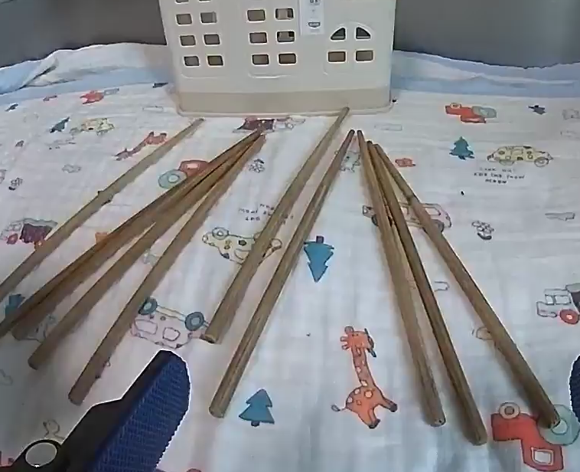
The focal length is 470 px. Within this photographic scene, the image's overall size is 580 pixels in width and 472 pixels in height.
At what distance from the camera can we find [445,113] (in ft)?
1.25

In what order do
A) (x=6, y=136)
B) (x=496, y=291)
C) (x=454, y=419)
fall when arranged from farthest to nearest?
(x=6, y=136), (x=496, y=291), (x=454, y=419)

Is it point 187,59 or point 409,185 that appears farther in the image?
point 187,59

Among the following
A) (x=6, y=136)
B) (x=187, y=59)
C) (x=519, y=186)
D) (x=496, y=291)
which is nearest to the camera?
(x=496, y=291)

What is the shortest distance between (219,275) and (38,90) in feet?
1.36

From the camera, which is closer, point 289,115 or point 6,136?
point 289,115

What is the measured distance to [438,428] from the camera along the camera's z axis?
191 millimetres

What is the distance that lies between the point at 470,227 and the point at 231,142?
0.648 ft

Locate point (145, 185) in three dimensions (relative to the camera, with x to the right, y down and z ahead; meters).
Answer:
(-0.110, -0.036, 0.341)

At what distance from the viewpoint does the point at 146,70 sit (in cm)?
48.5

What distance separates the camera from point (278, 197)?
0.31 metres

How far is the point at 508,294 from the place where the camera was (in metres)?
0.24

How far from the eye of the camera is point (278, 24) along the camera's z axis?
1.107 ft

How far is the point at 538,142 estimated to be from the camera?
338 millimetres

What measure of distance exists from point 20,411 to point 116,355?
0.07m

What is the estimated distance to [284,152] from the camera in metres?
0.35

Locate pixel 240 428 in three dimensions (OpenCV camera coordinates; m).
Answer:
(-0.025, 0.087, 0.203)

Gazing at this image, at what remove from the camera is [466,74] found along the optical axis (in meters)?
0.43

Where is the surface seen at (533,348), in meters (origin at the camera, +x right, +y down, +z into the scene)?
(0.122, 0.059, 0.212)

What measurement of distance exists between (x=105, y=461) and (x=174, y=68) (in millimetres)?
367

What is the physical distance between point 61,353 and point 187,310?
0.261ft

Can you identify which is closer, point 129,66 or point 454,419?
point 454,419

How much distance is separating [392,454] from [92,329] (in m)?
0.17
